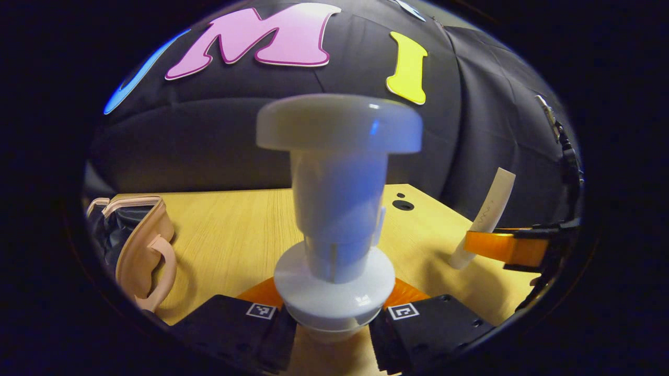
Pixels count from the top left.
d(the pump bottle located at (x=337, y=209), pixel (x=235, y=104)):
34.5 cm.
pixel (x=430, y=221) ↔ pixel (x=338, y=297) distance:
37.2 cm.
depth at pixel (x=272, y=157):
35.1 cm.
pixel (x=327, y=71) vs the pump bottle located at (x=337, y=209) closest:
The pump bottle located at (x=337, y=209).
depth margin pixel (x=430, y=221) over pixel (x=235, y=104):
11.4 cm.
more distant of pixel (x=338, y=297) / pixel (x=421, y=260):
Pixel (x=421, y=260).
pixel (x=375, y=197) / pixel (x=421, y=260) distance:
26.1 cm.
